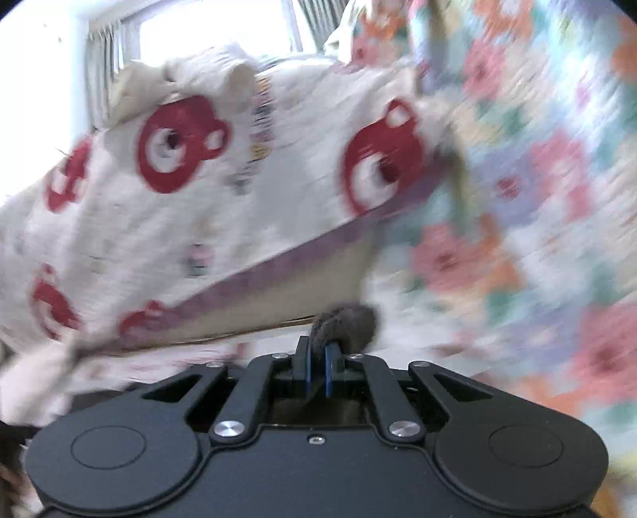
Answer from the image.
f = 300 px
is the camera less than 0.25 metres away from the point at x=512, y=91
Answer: no
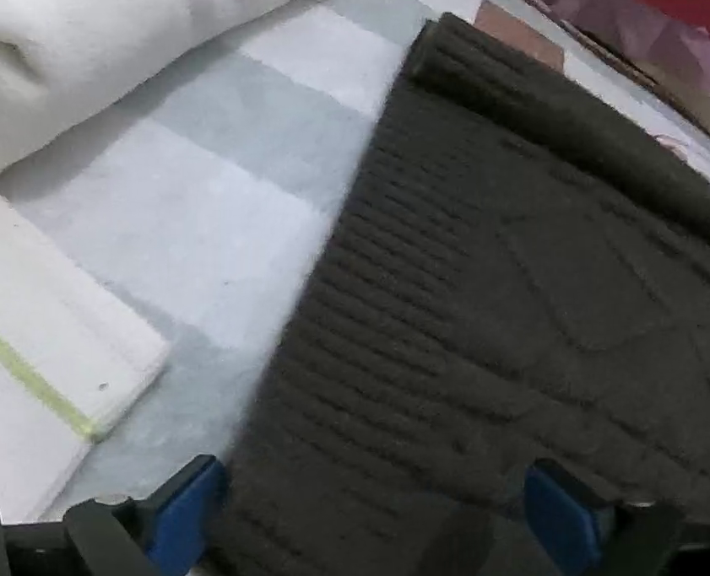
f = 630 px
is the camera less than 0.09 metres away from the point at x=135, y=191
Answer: no
